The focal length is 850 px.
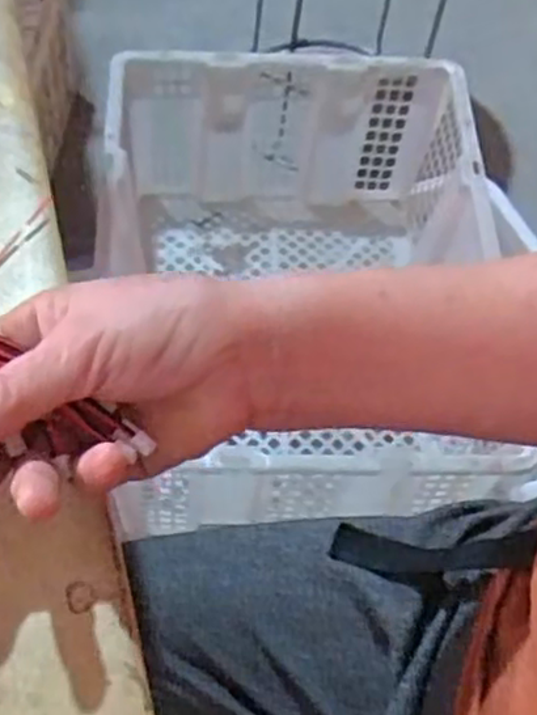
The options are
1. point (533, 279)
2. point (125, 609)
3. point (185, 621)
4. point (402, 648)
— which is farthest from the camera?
point (185, 621)

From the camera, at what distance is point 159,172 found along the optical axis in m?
0.995

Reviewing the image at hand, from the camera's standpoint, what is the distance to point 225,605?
52.5 centimetres

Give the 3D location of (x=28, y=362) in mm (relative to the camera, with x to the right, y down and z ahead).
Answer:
(-80, 2, 280)

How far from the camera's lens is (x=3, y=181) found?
1.404ft

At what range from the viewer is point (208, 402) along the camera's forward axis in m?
0.300

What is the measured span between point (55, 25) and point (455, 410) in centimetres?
131.4

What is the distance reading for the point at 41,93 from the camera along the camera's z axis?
151.8 cm

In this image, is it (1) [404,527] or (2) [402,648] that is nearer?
(2) [402,648]

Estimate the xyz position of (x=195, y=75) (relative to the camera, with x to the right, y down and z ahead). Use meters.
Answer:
(-0.076, -0.274, 0.915)

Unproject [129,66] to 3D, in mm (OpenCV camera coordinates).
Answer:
(-142, -281, 902)

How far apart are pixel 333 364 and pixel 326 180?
0.721 metres

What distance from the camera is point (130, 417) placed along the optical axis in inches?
11.91

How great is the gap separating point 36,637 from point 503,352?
8.03 inches

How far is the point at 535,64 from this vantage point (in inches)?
68.12

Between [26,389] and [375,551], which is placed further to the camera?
[375,551]

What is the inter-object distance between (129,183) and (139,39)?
1180mm

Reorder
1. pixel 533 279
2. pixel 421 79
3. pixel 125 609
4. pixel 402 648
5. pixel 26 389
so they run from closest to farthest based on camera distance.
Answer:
pixel 26 389
pixel 125 609
pixel 533 279
pixel 402 648
pixel 421 79

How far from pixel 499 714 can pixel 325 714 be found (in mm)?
155

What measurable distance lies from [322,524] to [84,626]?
0.286m

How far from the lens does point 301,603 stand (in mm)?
514

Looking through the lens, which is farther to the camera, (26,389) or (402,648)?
(402,648)

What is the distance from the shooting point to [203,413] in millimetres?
301
